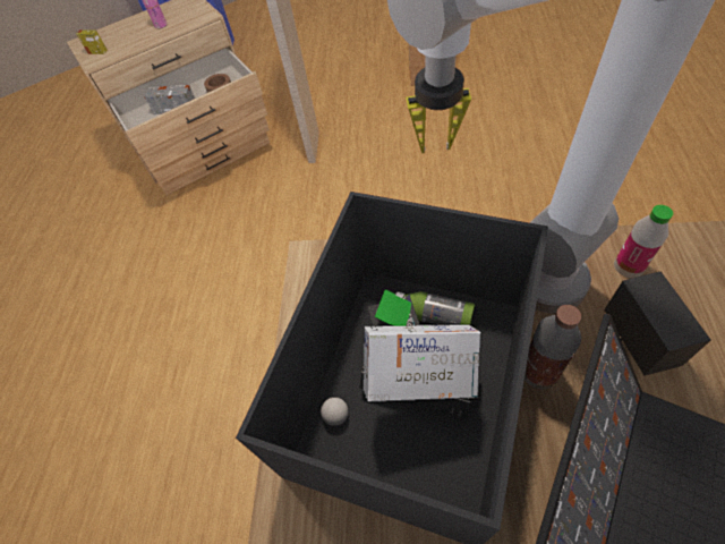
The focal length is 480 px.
Question: what depth is the tile at [393, 309] at
Report lengths in cm. Round it.
Answer: 73

Question: Which sits further from the lens, pixel [159, 35] or the bottle at [553, 347]?
Answer: pixel [159, 35]

Question: How far away from the viewer does pixel [380, 477] sit in cm? Round it.
Answer: 71

Question: Would the ball at [334, 411] be more than 96 cm from the camera in this shot?
Answer: no

Question: what depth is the box at [655, 323] at
Report lengths in cm. Round it.
Answer: 71

